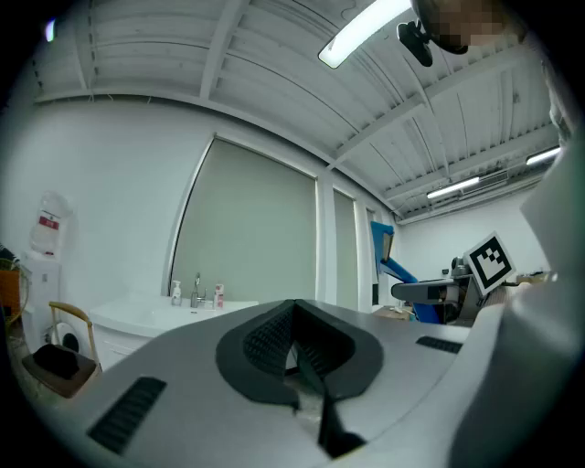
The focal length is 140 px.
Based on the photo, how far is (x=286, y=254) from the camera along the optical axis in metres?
1.51

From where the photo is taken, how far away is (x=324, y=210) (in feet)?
5.89

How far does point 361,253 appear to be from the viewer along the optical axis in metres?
2.21

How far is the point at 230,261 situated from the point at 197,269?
294 mm

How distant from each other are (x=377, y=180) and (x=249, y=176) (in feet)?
7.87

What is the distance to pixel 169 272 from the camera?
0.88 metres

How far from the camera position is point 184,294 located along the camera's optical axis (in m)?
0.91

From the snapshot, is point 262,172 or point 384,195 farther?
point 384,195

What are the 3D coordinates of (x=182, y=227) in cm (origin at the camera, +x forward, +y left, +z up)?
(101.2, 95.3, 6.2)

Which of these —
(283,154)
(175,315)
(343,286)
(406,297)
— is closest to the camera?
(406,297)

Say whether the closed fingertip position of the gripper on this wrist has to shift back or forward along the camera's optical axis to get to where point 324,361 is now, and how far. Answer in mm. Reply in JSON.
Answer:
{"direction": "back", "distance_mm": 44}

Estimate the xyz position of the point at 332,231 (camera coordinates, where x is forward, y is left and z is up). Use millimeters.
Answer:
(1782, -525, 33)

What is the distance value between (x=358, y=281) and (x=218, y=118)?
3.03 meters

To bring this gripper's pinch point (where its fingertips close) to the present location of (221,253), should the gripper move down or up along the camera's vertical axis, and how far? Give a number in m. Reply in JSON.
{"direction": "down", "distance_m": 0.121}

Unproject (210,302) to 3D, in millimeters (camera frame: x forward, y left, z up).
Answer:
(917, 633, -527)

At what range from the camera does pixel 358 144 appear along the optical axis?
1.52m

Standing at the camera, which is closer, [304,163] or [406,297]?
[406,297]

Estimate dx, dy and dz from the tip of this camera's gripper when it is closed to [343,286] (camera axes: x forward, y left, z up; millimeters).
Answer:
(1786, -739, -719)

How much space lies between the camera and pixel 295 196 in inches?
69.65

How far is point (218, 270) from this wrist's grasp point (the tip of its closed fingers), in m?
1.23

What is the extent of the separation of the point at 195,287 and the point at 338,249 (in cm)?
180.9

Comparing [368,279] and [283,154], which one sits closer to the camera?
[283,154]

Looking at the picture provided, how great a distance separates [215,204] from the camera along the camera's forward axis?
47.61 inches

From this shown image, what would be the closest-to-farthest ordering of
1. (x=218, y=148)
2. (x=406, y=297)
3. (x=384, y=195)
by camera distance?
(x=406, y=297)
(x=218, y=148)
(x=384, y=195)

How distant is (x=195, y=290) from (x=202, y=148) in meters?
1.26

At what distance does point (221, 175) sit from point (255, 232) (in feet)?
2.34

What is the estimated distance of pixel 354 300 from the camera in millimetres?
1974
